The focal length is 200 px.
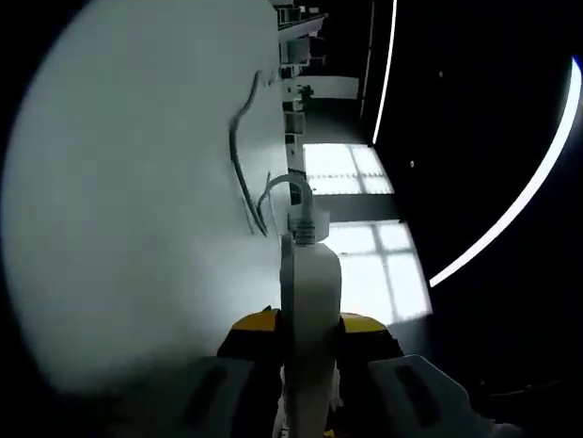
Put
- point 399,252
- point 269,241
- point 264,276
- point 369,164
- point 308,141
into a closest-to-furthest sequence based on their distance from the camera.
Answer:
point 264,276
point 269,241
point 399,252
point 369,164
point 308,141

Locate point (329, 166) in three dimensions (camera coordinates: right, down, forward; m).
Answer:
(0.783, -1.098, 3.970)

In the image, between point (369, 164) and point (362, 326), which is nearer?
point (362, 326)

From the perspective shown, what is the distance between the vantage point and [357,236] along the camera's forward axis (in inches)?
117.81

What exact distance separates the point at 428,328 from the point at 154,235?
319.7 cm

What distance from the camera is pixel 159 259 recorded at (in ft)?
0.29

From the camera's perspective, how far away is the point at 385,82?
281.8 cm

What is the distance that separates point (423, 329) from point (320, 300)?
10.099 feet

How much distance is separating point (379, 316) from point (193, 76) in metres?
2.86

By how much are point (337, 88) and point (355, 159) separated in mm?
2258

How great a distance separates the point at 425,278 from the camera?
2403 millimetres

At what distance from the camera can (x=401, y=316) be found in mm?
2193

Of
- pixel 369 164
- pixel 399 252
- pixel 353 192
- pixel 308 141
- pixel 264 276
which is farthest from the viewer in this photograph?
pixel 308 141

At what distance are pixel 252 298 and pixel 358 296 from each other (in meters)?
2.57

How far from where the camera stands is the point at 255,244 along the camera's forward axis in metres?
0.32

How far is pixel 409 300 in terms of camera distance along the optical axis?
2.31 meters

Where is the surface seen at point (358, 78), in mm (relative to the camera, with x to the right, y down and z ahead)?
(1723, -3779, 4109)

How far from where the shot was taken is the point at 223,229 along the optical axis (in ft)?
0.62

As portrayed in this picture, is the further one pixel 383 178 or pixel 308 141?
pixel 308 141

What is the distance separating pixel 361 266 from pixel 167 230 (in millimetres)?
2905

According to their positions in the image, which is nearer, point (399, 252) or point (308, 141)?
point (399, 252)

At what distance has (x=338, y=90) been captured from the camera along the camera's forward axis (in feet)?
14.65

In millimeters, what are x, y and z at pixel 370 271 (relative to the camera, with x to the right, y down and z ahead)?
(1145, 767, 2639)
